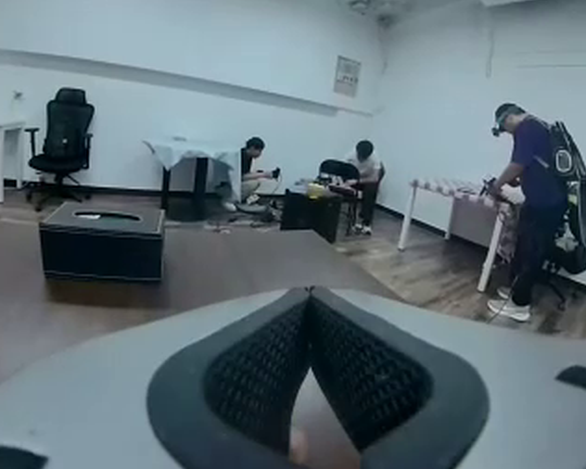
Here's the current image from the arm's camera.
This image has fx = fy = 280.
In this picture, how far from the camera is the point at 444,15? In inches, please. roughly 117.1 inches
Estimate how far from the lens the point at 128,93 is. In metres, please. roughly 2.873 metres
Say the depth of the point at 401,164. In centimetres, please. roughly 421.2 centimetres
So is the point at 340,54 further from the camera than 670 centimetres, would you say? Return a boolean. false
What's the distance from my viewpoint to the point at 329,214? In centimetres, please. roughly 290.5 centimetres
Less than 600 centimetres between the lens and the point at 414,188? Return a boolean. true
